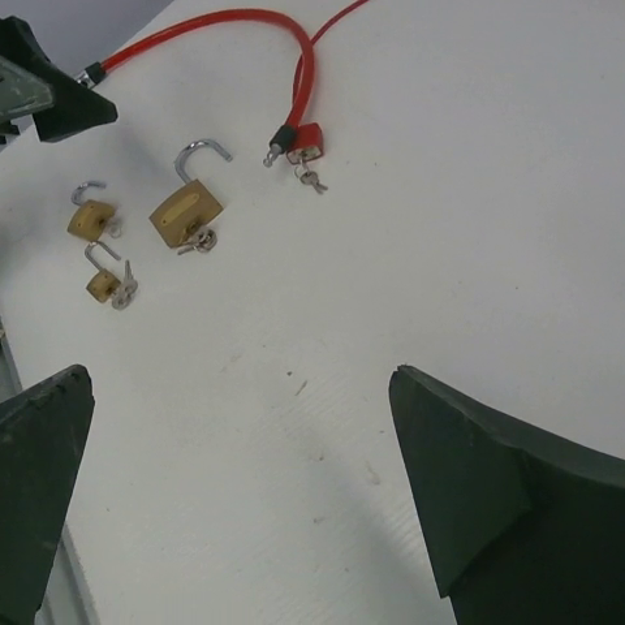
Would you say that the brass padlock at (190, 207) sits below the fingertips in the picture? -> no
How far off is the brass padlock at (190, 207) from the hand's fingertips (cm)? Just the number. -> 38.6
